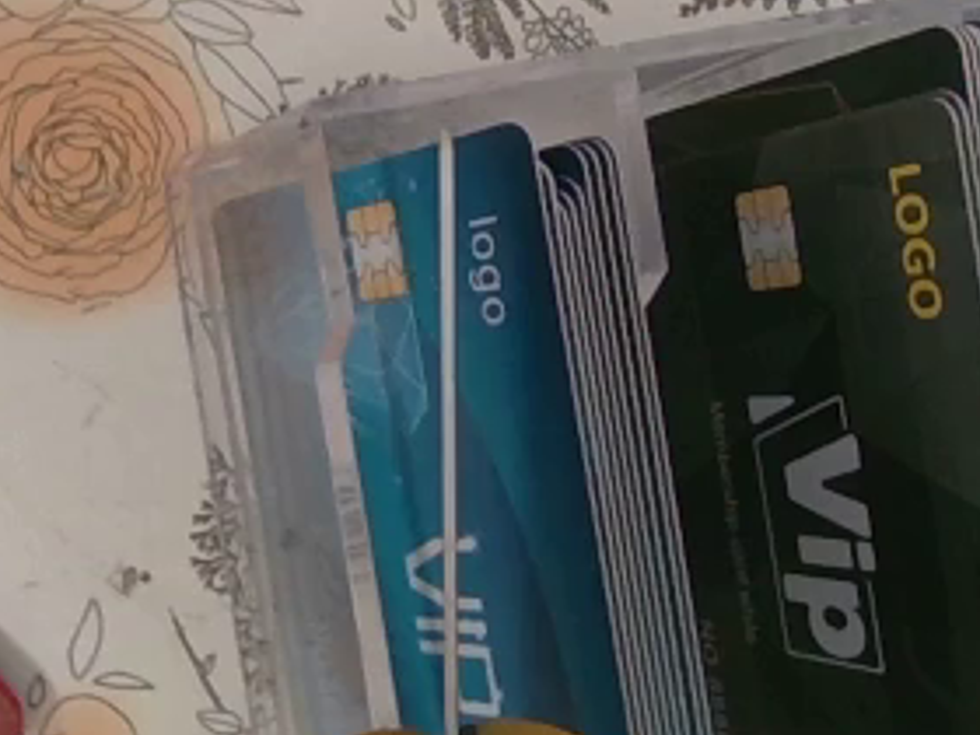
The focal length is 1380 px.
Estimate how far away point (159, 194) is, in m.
0.187
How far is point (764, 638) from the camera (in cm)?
16.0
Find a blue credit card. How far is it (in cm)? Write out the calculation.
Pixel: (533, 593)
Edges: (357, 472), (574, 436)
Apparent size = sqrt((574 - 357)**2 + (472 - 436)**2) = 220 px
Actual size ~ 2.4 cm
Depth = focal length * actual size / apparent size = 1380 * 2.4 / 220 = 15.1 cm
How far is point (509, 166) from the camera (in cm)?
14.1
